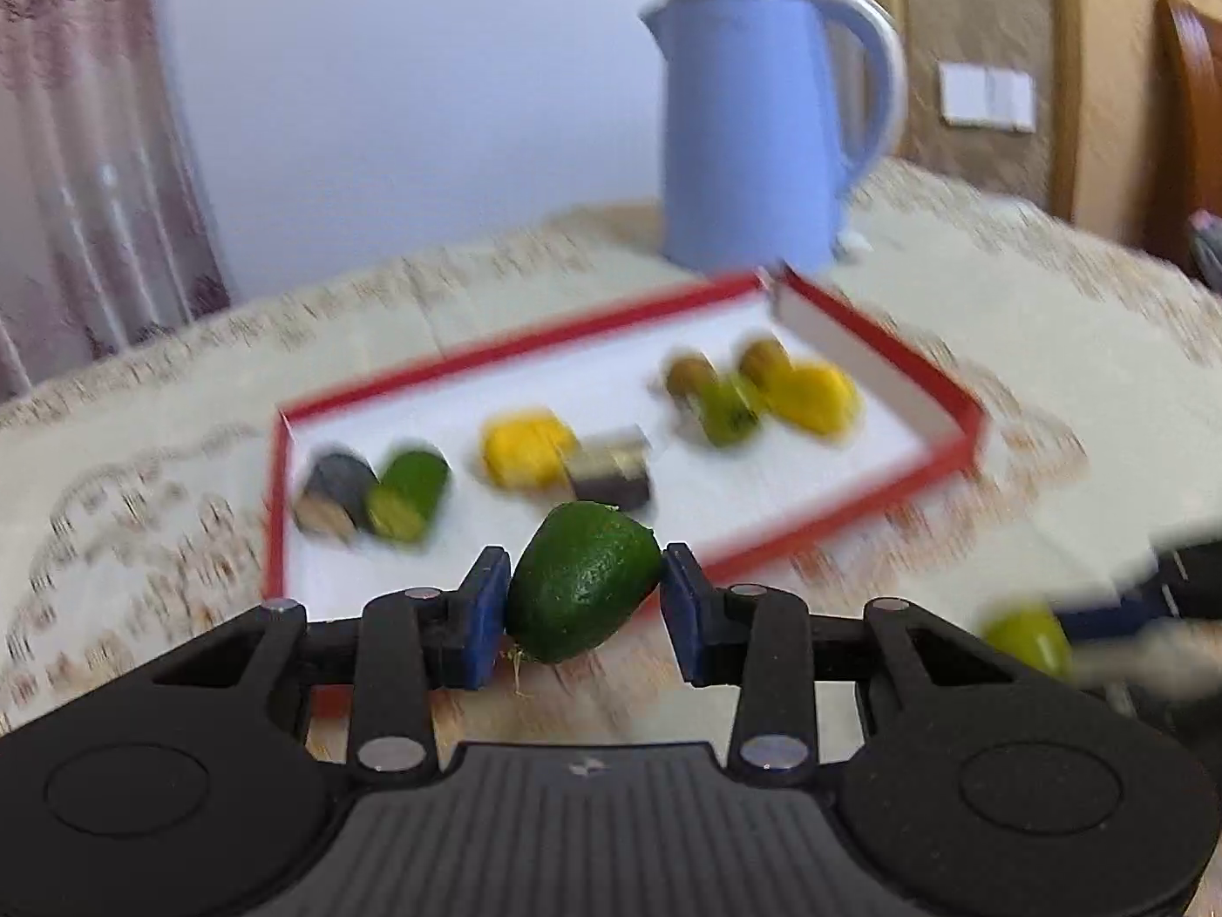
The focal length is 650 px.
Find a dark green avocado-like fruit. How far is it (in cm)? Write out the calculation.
Pixel: (584, 580)
Edge pixels: (529, 660), (626, 514)
Size in the image = sqrt((626 - 529)^2 + (660 - 514)^2) = 175 px
Real size: about 4.0 cm
Distance = focal length * real size / size in the image = 650 * 4.0 / 175 = 14.9 cm
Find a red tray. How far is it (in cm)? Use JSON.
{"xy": [844, 519], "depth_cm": 24.7}
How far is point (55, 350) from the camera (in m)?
0.765
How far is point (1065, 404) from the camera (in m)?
0.311
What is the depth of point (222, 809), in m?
0.047
